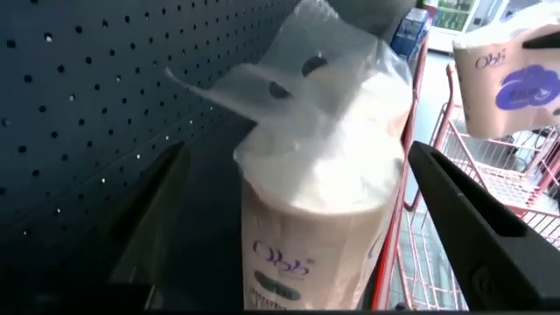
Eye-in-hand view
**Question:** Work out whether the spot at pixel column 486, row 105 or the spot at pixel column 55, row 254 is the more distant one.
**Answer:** The spot at pixel column 486, row 105

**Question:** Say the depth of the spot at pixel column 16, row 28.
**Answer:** Roughly 22 centimetres

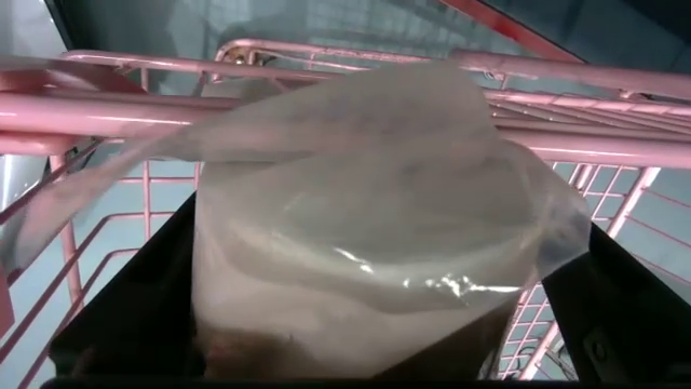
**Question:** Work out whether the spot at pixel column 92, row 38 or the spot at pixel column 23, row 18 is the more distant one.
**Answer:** The spot at pixel column 92, row 38

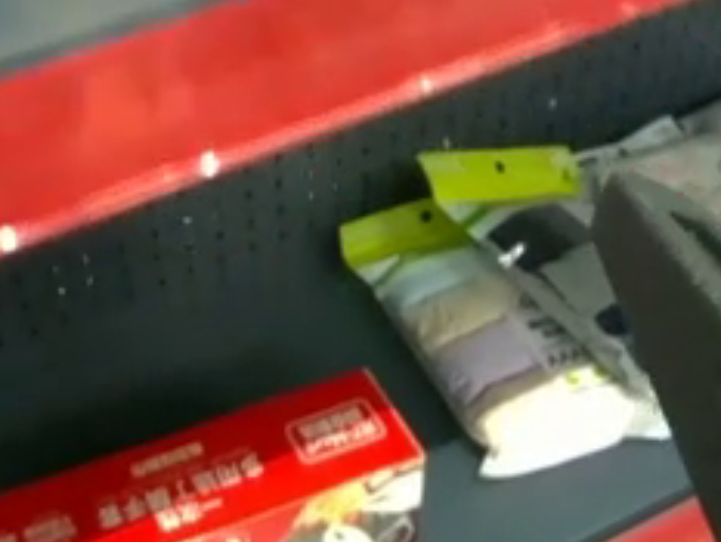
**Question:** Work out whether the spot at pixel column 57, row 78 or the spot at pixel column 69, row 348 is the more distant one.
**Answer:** The spot at pixel column 69, row 348

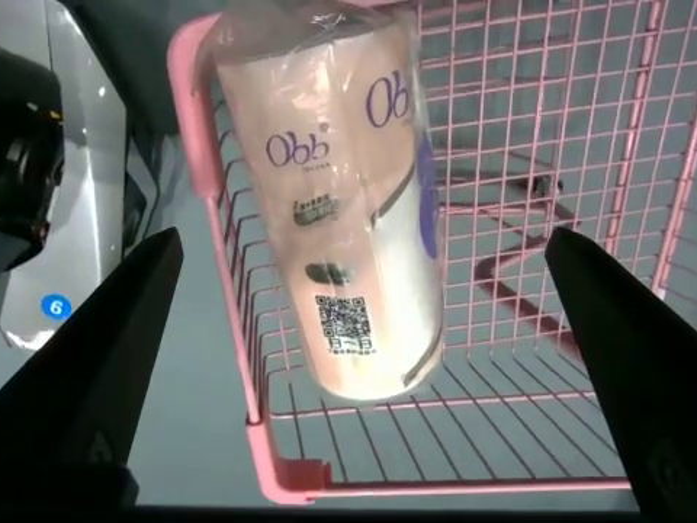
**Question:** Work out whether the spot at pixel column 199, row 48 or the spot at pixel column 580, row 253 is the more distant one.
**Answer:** The spot at pixel column 199, row 48

